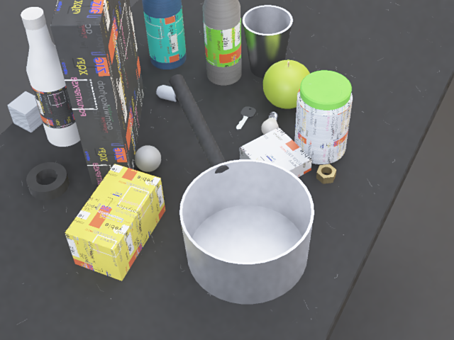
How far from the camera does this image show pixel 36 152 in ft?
3.614

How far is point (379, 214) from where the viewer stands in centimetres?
99.9

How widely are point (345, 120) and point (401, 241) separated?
78.6 cm

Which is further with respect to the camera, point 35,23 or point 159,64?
point 159,64

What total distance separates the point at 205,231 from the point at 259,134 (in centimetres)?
21.1

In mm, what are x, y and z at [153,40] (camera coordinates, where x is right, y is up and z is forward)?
(-124, 219, 1187)

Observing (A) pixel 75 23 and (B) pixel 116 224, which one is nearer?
(A) pixel 75 23

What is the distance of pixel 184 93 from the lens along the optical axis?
1006 mm

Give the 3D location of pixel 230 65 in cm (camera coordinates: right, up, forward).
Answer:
(0.5, 17.3, 116.5)

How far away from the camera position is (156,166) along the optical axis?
1.051 metres

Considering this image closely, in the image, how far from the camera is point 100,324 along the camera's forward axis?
2.935 feet

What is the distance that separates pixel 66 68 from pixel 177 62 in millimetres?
362

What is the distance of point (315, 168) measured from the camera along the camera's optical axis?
1062 millimetres

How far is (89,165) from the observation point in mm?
1020

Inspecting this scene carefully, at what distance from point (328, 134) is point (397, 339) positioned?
70.6 centimetres

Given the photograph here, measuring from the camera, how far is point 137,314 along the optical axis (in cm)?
90.2

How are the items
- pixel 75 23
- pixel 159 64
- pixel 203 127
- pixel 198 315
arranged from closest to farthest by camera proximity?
pixel 75 23 → pixel 198 315 → pixel 203 127 → pixel 159 64
